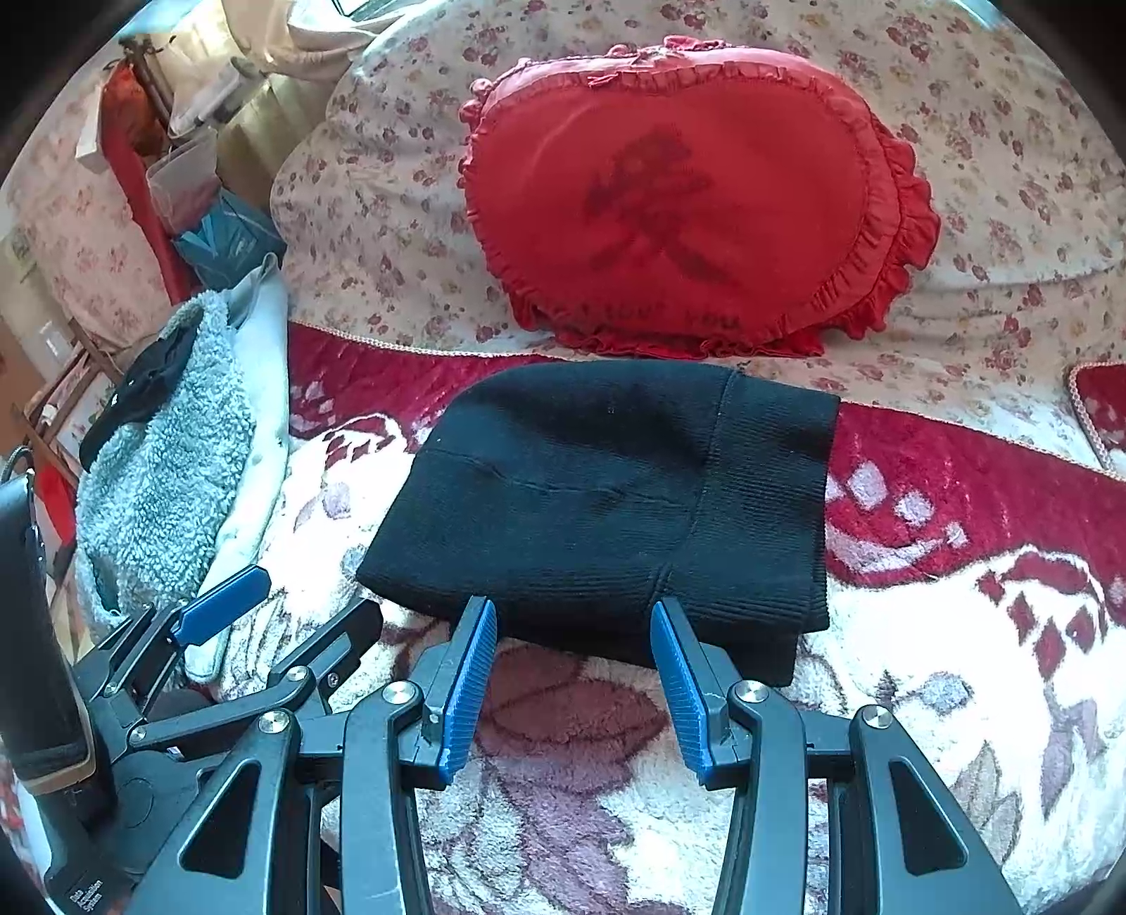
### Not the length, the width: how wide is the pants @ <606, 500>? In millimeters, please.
Approximately 135 mm.

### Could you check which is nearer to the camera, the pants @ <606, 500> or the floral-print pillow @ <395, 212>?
The pants.

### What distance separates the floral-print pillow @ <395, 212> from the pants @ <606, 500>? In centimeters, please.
Approximately 56.0 cm.

